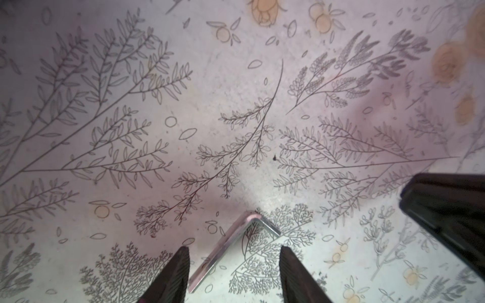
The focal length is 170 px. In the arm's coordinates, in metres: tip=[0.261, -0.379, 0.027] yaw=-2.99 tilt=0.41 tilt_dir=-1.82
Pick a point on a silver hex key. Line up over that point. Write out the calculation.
Silver hex key: at (223, 251)
Going straight down, the gripper lands at: (228, 238)
Error right in the image: about -0.004 m
Error up in the image: about -0.008 m
Image right, in the arm's axes = (cos(yaw), sin(yaw)) = (cos(-2.99), sin(-2.99)) = (-0.989, -0.151)
Image up, in the arm's axes = (-sin(yaw), cos(yaw)) = (0.151, -0.989)
Move = error right * image right + error up * image up = -0.004 * (-0.989, -0.151) + (-0.008) * (0.151, -0.989) = (0.003, 0.009) m
Target = tip + move = (0.261, -0.379) + (0.003, 0.009) = (0.264, -0.370) m
Distance to move = sqrt(0.003^2 + 0.009^2) = 0.009 m
Lined up already (within 0.02 m)? 0.009 < 0.02, so yes
